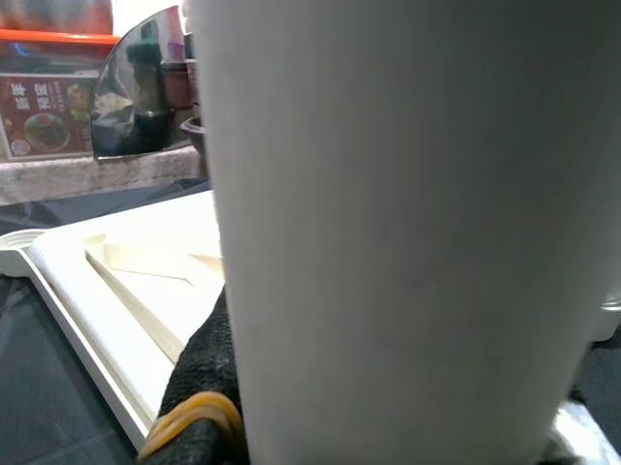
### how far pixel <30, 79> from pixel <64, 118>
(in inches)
~3.8 in

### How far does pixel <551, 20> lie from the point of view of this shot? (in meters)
0.036 m.

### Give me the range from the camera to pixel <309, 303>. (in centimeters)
Roughly 5.1 cm.

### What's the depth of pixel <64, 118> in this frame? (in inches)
Somewhere near 36.4 in.

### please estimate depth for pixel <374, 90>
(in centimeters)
4.0 cm.

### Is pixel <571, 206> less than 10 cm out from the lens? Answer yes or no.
Yes.

